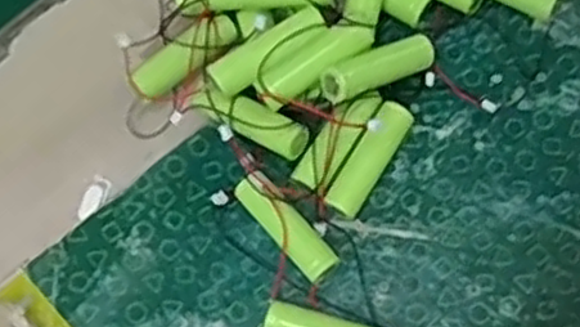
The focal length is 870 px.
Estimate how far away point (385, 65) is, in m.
0.333
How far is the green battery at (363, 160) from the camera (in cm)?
34.4
